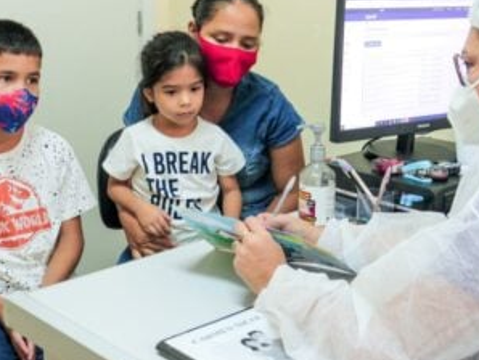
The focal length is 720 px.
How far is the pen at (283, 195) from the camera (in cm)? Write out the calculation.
Edges: (295, 175), (274, 214)
Physical size parallel to the image plane ≈ 10.3 cm
Size in the image = sqrt((295 - 274)^2 + (214 - 175)^2) = 44 px
Depth = focal length * physical size / size in the image = 720 * 10.3 / 44 = 168.5 cm
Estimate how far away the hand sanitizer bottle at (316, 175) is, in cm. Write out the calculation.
Edges: (318, 125), (316, 224)
Physical size parallel to the image plane ≈ 20.1 cm
Size in the image = sqrt((318 - 316)^2 + (224 - 125)^2) = 99 px
Depth = focal length * physical size / size in the image = 720 * 20.1 / 99 = 146.2 cm
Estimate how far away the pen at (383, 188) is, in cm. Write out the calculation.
Edges: (390, 165), (375, 211)
Physical size parallel to the image plane ≈ 10.7 cm
Size in the image = sqrt((390 - 375)^2 + (211 - 165)^2) = 48 px
Depth = focal length * physical size / size in the image = 720 * 10.7 / 48 = 160.5 cm
